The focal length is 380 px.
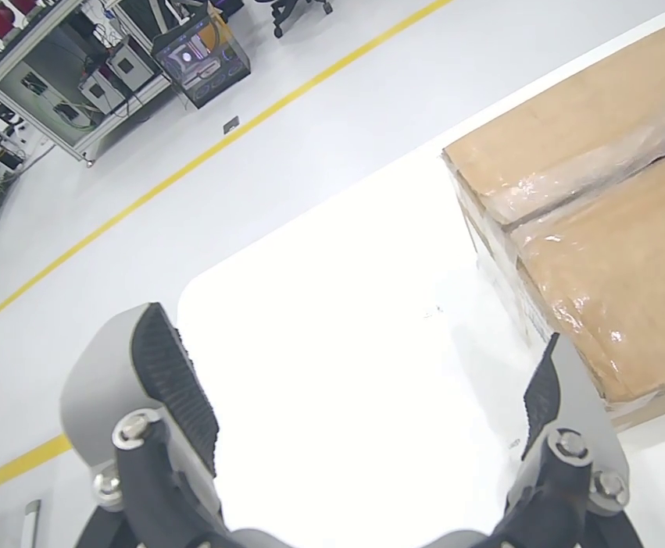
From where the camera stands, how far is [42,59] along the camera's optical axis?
2967 millimetres

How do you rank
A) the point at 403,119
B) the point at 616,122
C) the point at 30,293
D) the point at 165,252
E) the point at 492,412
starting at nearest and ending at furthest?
the point at 616,122 < the point at 492,412 < the point at 403,119 < the point at 165,252 < the point at 30,293

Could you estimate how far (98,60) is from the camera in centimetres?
302.2

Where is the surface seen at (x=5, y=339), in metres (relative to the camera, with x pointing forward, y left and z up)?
(2.419, 2.124, -0.421)

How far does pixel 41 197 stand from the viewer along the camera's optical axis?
3.553 m

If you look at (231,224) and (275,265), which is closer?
(275,265)

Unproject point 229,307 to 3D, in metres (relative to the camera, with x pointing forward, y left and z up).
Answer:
(0.605, 0.164, -0.055)

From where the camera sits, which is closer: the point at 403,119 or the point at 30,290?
the point at 403,119

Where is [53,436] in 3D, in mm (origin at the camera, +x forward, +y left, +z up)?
(1668, 1291, -744)

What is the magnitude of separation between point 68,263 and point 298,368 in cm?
265.5

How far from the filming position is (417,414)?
0.375m

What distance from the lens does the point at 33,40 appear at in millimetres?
2742

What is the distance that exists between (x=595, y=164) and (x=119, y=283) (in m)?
2.262

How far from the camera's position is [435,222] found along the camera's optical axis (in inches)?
19.50

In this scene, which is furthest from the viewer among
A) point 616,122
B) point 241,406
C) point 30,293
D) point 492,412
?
point 30,293

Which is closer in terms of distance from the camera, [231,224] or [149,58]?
[231,224]

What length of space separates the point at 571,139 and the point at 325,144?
1670mm

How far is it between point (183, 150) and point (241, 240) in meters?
1.165

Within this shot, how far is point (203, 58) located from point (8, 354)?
2.257 m

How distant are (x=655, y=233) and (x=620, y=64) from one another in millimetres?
169

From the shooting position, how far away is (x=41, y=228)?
3.135 metres

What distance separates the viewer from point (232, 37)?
267.5cm

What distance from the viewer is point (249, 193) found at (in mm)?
1928
